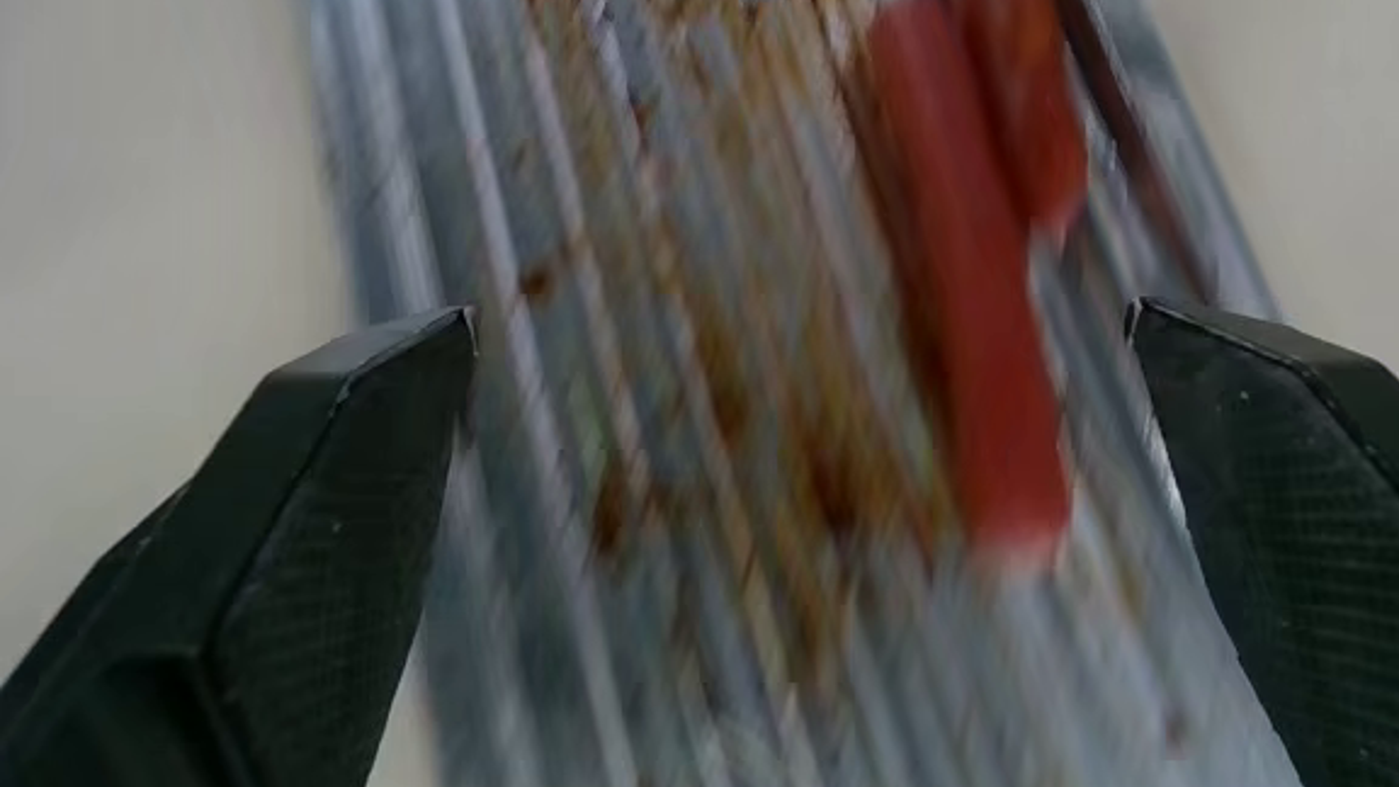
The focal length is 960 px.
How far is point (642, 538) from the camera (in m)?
0.150
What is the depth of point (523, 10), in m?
0.174
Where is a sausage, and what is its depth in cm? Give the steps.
Pixel: (1006, 462)
Edge pixels: (928, 287), (1023, 268)
Size in the image = sqrt((1023 - 928)^2 + (287 - 268)^2) = 97 px
Actual size ≈ 1.6 cm
Distance from the camera = focal length * actual size / size in the image = 960 * 1.6 / 97 = 15.8 cm
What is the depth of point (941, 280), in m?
0.158
